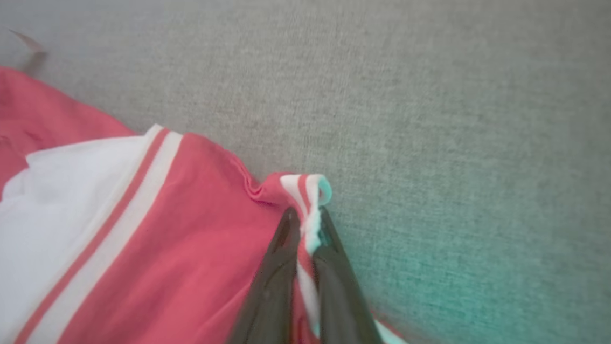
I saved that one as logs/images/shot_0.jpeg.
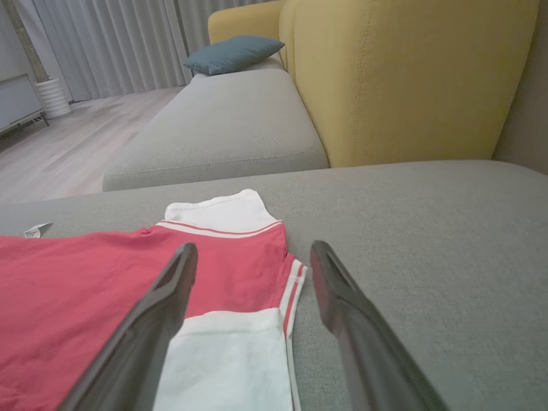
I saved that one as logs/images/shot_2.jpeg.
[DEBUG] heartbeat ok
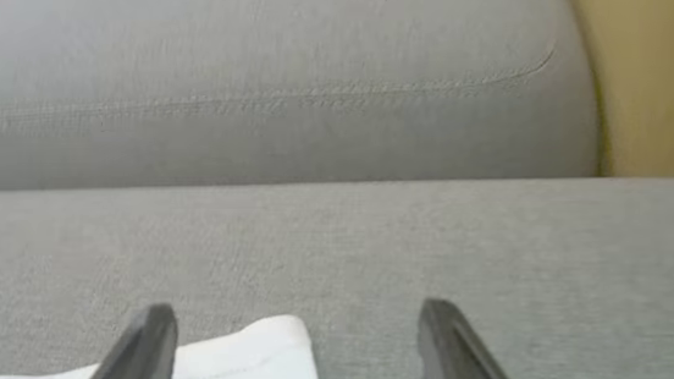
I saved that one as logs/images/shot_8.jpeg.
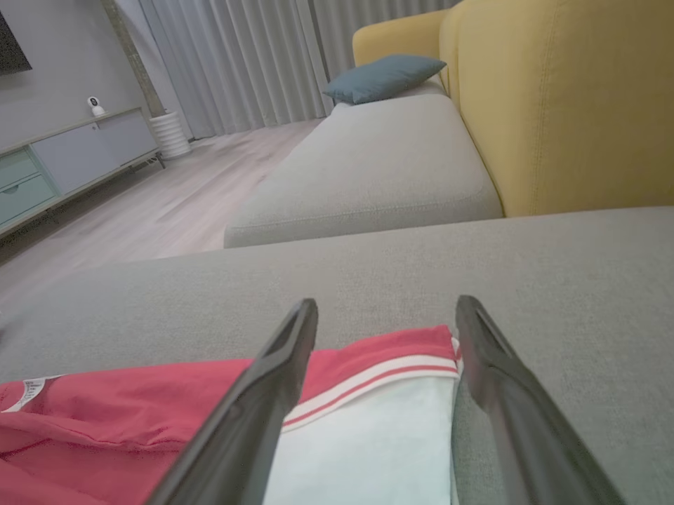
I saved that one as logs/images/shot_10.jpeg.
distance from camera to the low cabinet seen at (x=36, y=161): 2191 millimeters.
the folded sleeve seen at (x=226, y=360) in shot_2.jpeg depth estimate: 197 millimeters.
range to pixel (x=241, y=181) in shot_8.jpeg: 428 millimeters.
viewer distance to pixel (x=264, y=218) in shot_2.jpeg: 345 millimeters.
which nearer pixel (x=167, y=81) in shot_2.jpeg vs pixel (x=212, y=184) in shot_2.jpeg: Pixel (x=212, y=184) in shot_2.jpeg.
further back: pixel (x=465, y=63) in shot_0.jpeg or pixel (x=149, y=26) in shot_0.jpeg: Pixel (x=149, y=26) in shot_0.jpeg.
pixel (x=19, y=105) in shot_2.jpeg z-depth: 2318 millimeters.
